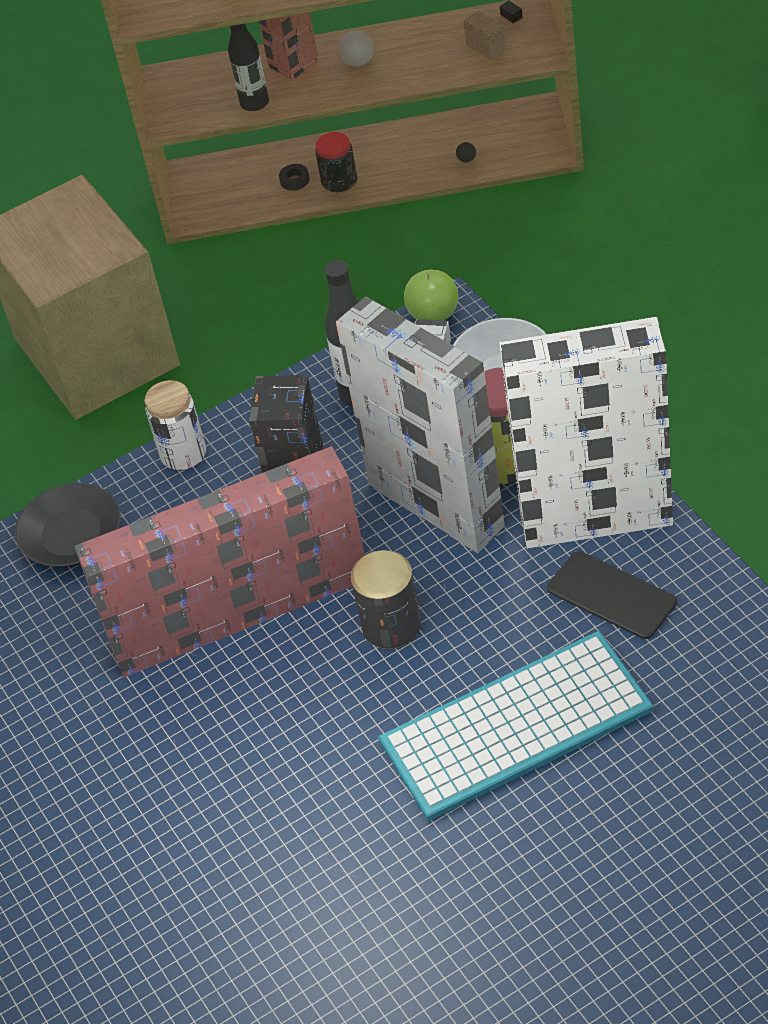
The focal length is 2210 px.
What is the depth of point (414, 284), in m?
3.036
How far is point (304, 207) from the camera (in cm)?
465.6
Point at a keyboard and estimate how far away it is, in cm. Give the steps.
Location: (514, 725)
Opposite edges: (402, 779), (627, 669)
Apparent span = √((627 − 402)² + (779 − 669)²) = 250 px
Real span ≈ 30.1 cm
Depth = focal length × real span ÷ apparent span = 2210 × 30.1 ÷ 250 = 266.1 cm
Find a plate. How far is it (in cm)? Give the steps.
Location: (65, 522)
Opposite edges: (27, 556), (103, 489)
Apparent span = √((103 − 27)² + (556 − 489)²) = 101 px
Real span ≈ 13.8 cm
Depth = focal length × real span ÷ apparent span = 2210 × 13.8 ÷ 101 = 302.0 cm
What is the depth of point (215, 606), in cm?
271.7
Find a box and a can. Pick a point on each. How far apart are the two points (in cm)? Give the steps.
Box: at (224, 561), depth ≈ 266.6 cm
Can: at (386, 599), depth ≈ 264.2 cm
Difference in the image plane ≈ 20.0 cm
Depth difference = 266.6 − 264.2 = 2.4 cm
Total distance = √(difference in the image plane² + depth difference²) = √(20.0² + 2.4²) = 20.1 cm
